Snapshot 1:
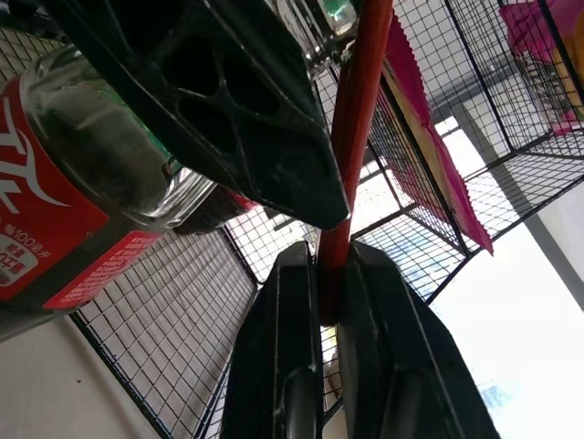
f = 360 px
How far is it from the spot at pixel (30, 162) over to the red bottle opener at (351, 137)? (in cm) The direct distance between the spot at pixel (30, 162) and the red bottle opener at (351, 137) works out to 7.4 cm.
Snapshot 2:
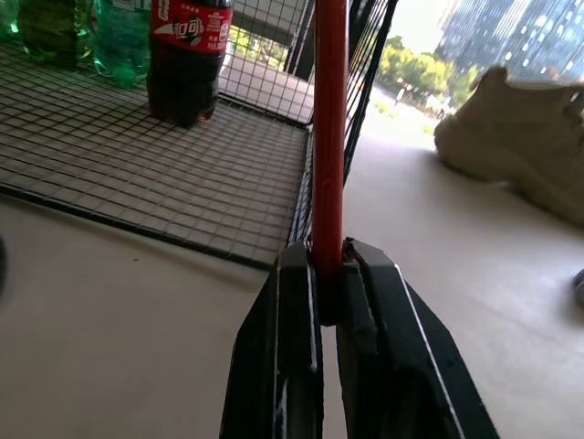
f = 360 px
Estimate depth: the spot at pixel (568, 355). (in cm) Relative to the camera, the spot at pixel (568, 355) sits at a depth of 20.6 cm.
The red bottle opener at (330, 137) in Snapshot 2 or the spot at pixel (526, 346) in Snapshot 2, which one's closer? Measured from the camera, the closer of the spot at pixel (526, 346) in Snapshot 2 and the red bottle opener at (330, 137) in Snapshot 2 is the red bottle opener at (330, 137) in Snapshot 2.
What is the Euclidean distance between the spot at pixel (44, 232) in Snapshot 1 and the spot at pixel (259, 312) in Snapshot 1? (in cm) Going straight from the spot at pixel (44, 232) in Snapshot 1 to the spot at pixel (259, 312) in Snapshot 1 covers 6.0 cm.
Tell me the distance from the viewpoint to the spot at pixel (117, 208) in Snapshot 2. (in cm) The spot at pixel (117, 208) in Snapshot 2 has a depth from the camera of 19.0 cm.
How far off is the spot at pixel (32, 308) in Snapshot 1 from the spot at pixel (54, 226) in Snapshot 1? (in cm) The actual distance between the spot at pixel (54, 226) in Snapshot 1 and the spot at pixel (32, 308) in Snapshot 1 is close to 2.9 cm.
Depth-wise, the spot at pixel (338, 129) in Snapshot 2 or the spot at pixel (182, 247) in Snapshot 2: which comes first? Of the spot at pixel (338, 129) in Snapshot 2 and the spot at pixel (182, 247) in Snapshot 2, nearest the camera position is the spot at pixel (338, 129) in Snapshot 2.
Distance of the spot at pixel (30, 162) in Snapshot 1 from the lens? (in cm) Measured from the camera, the spot at pixel (30, 162) in Snapshot 1 is 8.3 cm away.
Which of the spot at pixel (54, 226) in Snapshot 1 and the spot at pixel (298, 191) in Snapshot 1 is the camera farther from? Of the spot at pixel (54, 226) in Snapshot 1 and the spot at pixel (298, 191) in Snapshot 1, the one farther from the camera is the spot at pixel (54, 226) in Snapshot 1.
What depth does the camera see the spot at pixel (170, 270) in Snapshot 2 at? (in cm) The spot at pixel (170, 270) in Snapshot 2 lies at roughly 16.9 cm from the camera.
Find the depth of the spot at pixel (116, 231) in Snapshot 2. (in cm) The photo places the spot at pixel (116, 231) in Snapshot 2 at a depth of 17.8 cm.
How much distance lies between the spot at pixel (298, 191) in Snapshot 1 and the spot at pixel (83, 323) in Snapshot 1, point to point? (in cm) The actual distance between the spot at pixel (298, 191) in Snapshot 1 and the spot at pixel (83, 323) in Snapshot 1 is close to 16.3 cm.
